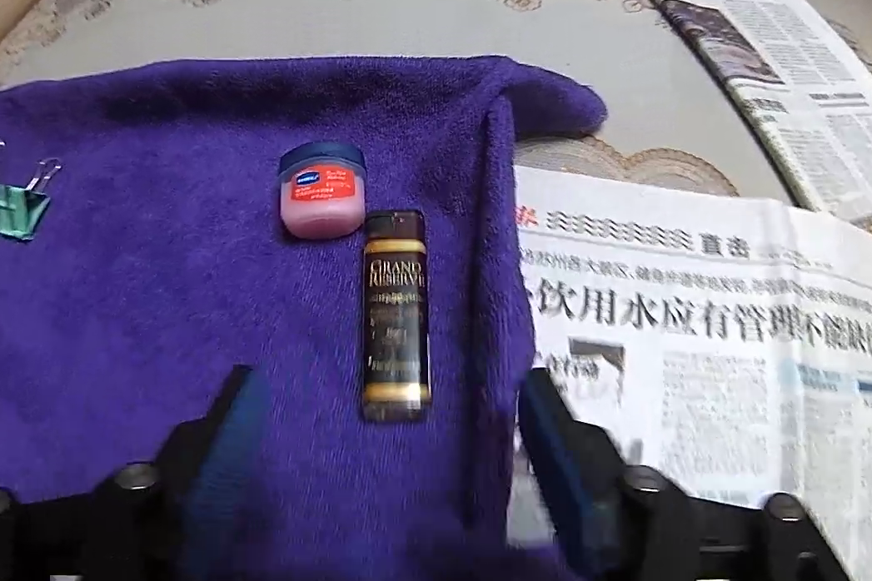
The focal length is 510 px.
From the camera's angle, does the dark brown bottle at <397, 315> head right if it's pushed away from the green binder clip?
yes
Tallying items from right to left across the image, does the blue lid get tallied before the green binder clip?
yes
